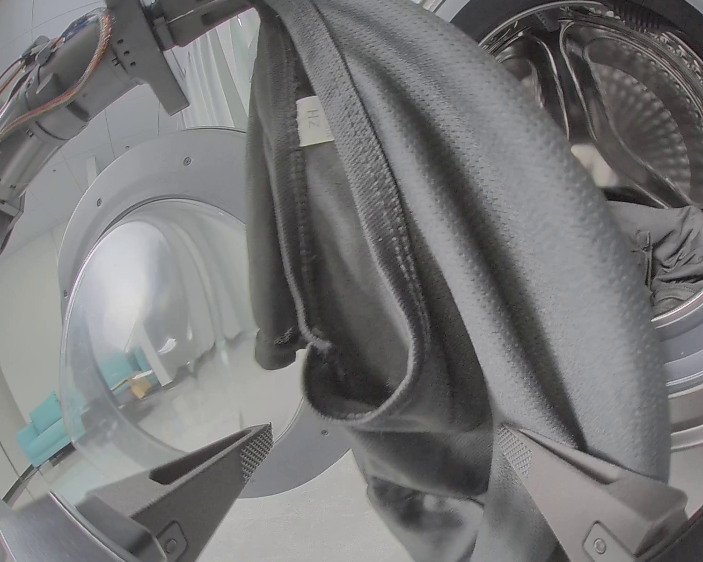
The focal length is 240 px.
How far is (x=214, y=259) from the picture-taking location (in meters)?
0.220

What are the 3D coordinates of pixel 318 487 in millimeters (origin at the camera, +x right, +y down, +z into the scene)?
(-96, 502, 472)

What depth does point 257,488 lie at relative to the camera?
8.97 inches

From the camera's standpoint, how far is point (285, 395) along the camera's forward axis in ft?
0.774

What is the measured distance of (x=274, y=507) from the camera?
0.448 m

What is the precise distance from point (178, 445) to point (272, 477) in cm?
13.0

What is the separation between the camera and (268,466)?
23.2 centimetres

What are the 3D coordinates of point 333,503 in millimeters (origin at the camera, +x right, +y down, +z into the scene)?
(-54, 492, 411)

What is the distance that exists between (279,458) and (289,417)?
63 millimetres

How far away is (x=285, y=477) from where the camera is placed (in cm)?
23.6

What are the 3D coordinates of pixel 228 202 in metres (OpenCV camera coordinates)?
(-0.115, -0.074, 0.213)

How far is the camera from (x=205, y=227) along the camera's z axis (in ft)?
0.699

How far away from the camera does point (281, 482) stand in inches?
9.27

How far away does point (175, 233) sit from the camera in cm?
21.3

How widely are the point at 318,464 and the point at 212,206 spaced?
0.984ft
